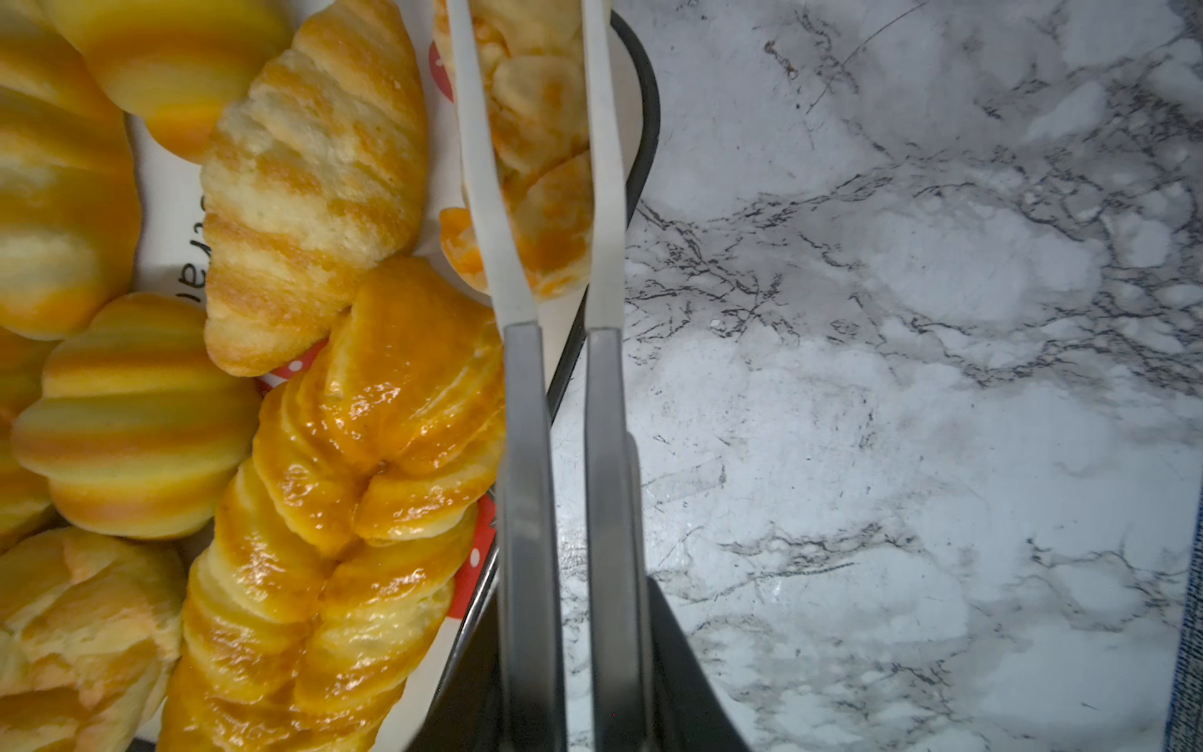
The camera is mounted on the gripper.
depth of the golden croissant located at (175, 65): 13.9 cm
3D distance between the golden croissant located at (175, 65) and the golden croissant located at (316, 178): 6.1 cm
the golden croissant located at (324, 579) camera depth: 17.2 cm
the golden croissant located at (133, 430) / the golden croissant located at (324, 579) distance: 8.3 cm
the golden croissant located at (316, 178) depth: 13.7 cm
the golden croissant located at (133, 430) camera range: 14.4 cm
